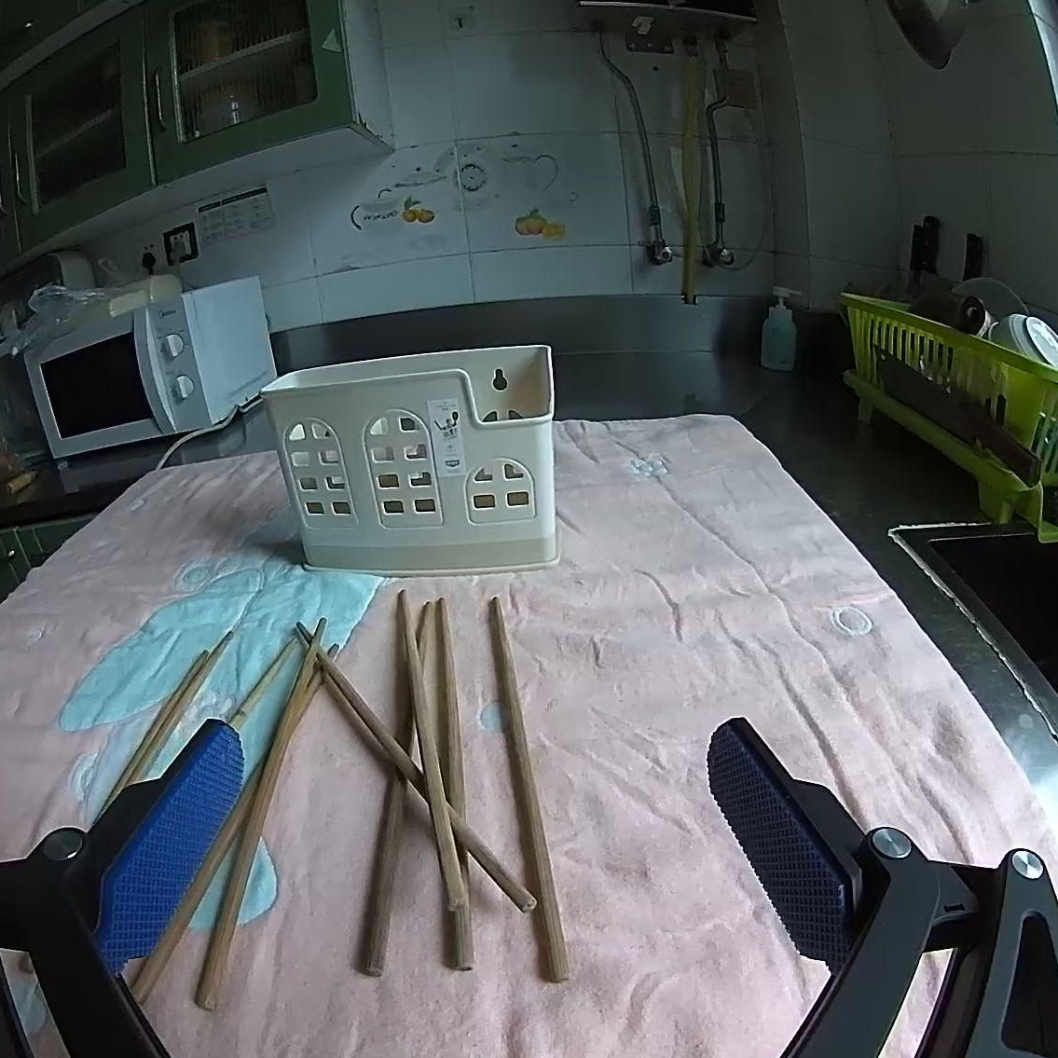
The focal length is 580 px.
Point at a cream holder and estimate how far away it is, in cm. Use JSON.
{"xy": [421, 466], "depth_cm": 36.9}
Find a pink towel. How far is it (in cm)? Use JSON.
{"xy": [706, 583], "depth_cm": 35.8}
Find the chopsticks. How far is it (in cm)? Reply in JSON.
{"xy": [435, 769], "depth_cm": 23.9}
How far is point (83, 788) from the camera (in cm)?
25.7
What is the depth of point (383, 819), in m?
0.239
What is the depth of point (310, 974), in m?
0.175
